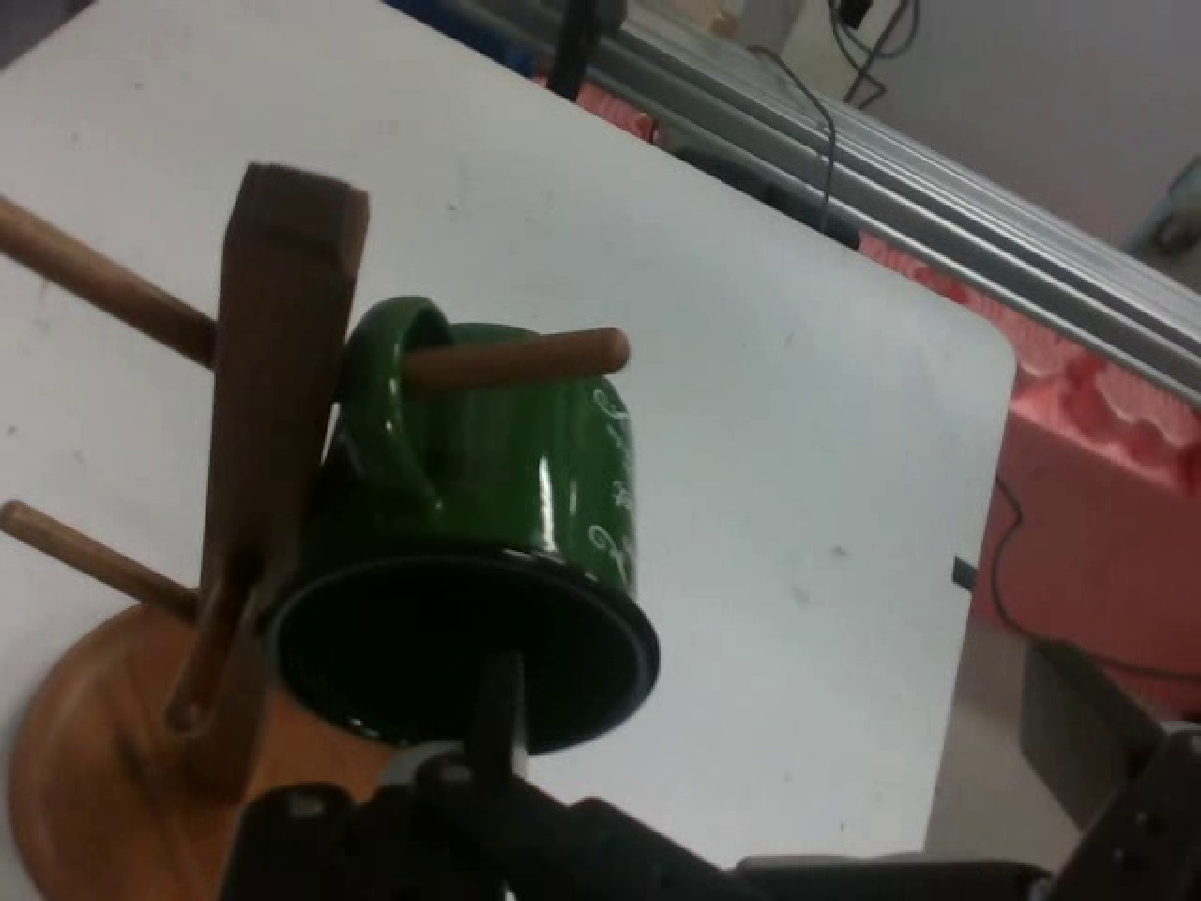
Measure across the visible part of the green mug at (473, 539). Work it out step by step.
Physical size ≈ 7.5 cm
Opposite edges: (316, 494), (633, 586)
Size in pixels = √((633 - 316)² + (586 - 494)²) = 330 px
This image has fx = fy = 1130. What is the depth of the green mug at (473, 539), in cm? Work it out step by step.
Depth = focal length · physical size / size in pixels = 1130 · 7.5 / 330 = 25.7 cm
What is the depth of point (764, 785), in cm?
52.8
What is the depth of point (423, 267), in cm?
63.8
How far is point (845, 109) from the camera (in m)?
0.956
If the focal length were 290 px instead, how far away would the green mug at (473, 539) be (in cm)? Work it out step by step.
Depth = focal length · physical size / size in pixels = 290 · 7.5 / 330 = 6.6 cm
